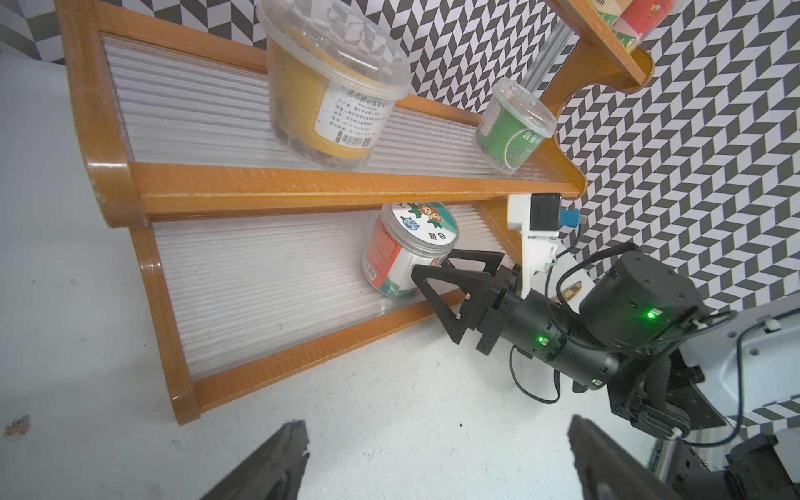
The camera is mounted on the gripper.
In camera coordinates, the container at pixel 340,68 has a depth of 138 mm.
Measured along the approach axis, the fingertips are short of the green-labelled cup by 247 mm.
The left-right offset of the container at pixel 340,68 with respect to the end effector is 40 mm to the left.
In the wrist camera view, aligning the jaws with the green-labelled cup takes a move of 97 mm to the right and 82 mm up.
In the wrist view, the vertical jog that puts the tool tip in line with the container at pixel 340,68 is 107 mm up.
